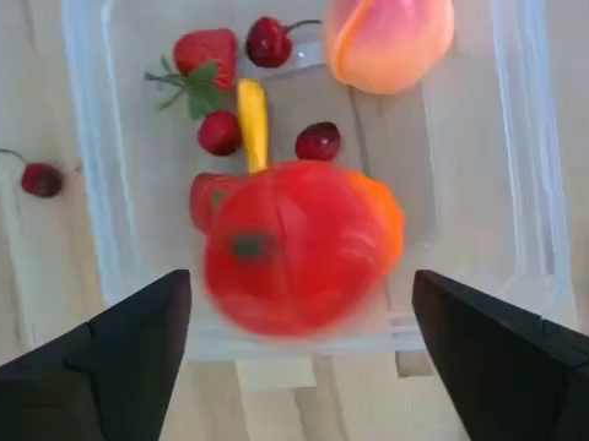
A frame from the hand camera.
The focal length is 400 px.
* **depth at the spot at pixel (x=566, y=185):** 194 mm
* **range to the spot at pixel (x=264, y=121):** 199 mm
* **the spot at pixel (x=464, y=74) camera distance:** 198 mm
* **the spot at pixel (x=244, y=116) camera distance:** 196 mm
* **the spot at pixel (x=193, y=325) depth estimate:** 226 mm
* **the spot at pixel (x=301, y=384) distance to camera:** 219 mm
